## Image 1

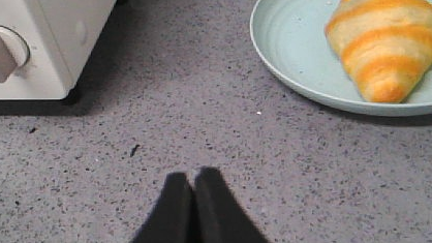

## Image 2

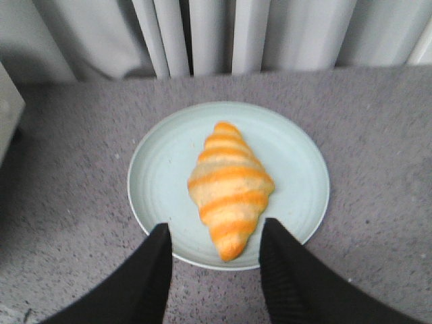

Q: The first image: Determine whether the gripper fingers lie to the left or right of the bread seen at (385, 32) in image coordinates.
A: left
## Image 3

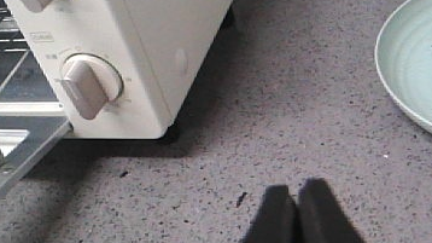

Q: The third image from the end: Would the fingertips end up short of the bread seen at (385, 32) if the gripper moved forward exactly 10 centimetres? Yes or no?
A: yes
